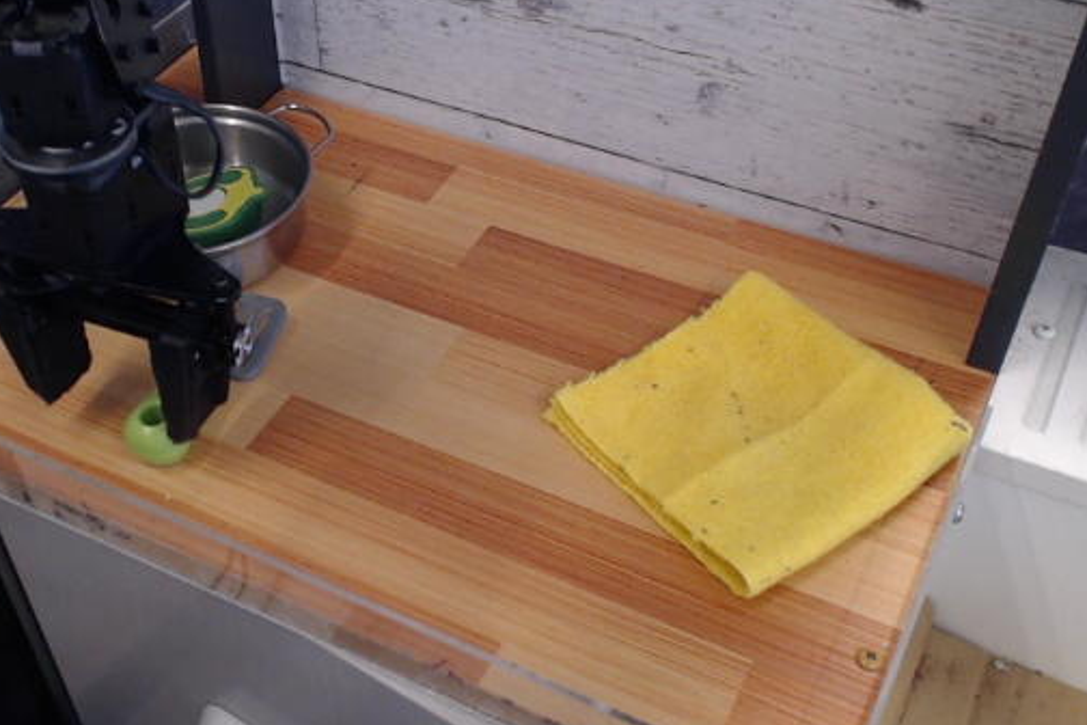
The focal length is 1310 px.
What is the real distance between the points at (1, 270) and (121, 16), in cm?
10.9
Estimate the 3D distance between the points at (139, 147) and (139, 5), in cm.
4.3
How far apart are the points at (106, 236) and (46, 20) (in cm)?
6.6
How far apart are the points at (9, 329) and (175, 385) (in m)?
0.066
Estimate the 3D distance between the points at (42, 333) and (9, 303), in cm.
2.0
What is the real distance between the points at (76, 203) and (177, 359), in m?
0.057
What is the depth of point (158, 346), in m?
0.415
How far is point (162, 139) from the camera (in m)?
0.413
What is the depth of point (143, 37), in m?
0.389
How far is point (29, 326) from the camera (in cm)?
44.3
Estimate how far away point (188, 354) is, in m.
0.414
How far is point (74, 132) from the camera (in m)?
0.377
